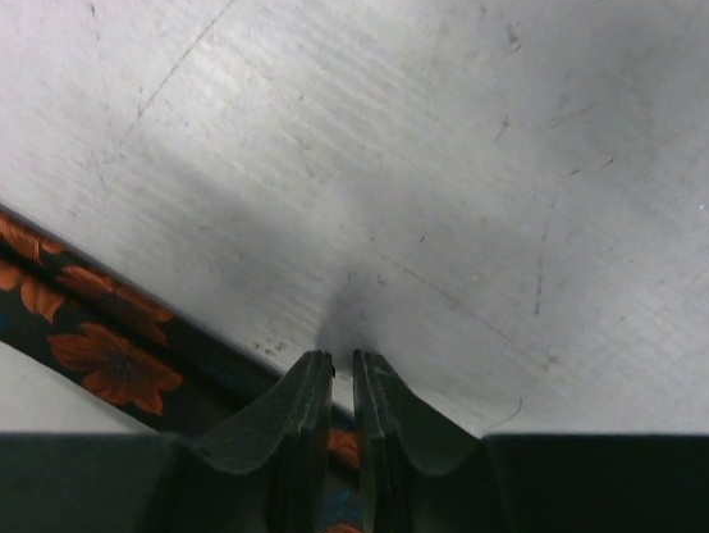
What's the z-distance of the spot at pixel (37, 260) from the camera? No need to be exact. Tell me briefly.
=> The distance between the lens and the spot at pixel (37, 260) is 6 in.
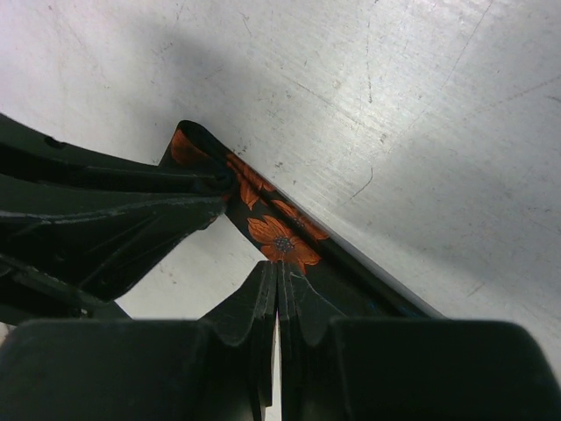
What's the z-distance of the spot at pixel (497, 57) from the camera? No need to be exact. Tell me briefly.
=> The distance between the lens and the spot at pixel (497, 57) is 5 in.
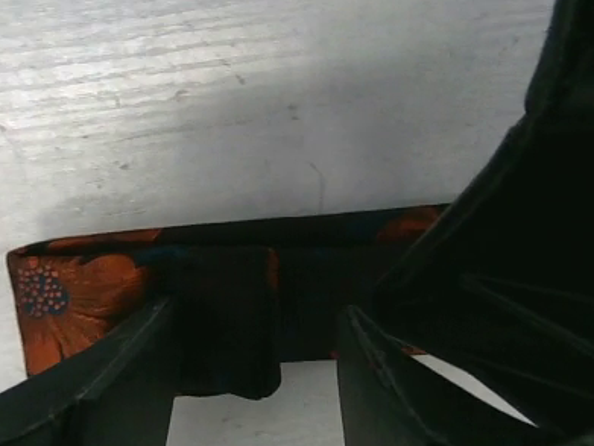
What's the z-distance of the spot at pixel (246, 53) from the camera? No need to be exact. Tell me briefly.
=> The distance between the lens and the spot at pixel (246, 53) is 6 in.
